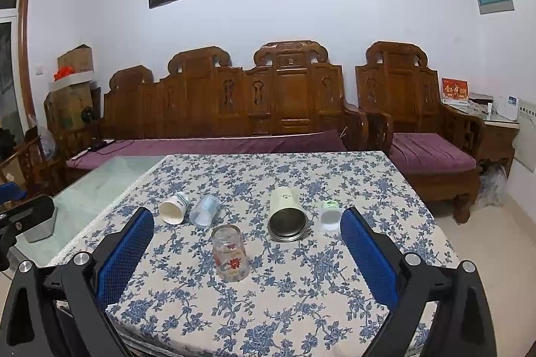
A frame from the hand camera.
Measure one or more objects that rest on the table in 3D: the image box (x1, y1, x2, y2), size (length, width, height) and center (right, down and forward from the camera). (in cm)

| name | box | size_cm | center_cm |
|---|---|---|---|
| clear glass jar | [212, 225, 250, 282] | [5.9, 4.9, 10.0] | [-6.5, 15.1, 41.5] |

